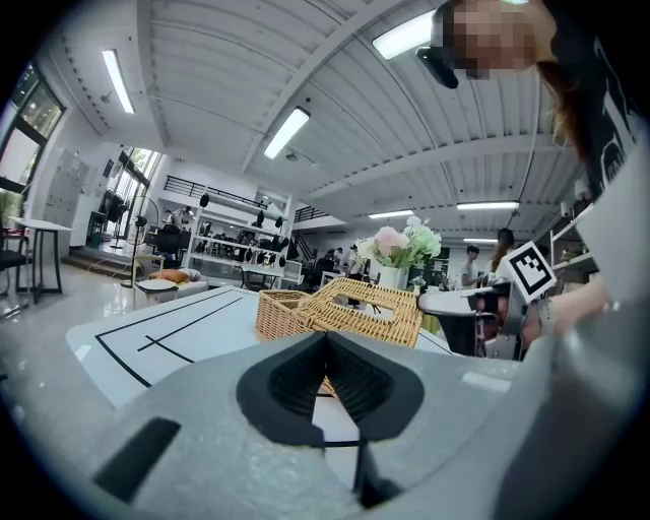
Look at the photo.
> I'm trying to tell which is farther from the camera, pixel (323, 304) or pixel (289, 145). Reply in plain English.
Measured from the camera, the farther of pixel (323, 304) and pixel (289, 145) is pixel (289, 145).
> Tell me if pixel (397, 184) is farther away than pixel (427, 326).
yep
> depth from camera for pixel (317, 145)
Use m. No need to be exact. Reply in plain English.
Seen from the camera, pixel (317, 145) lies at a depth of 2.3 m.
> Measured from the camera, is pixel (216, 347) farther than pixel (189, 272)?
nope
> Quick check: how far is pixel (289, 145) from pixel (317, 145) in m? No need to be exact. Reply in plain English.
The 3D distance between pixel (289, 145) and pixel (317, 145) comes to 0.5 m.
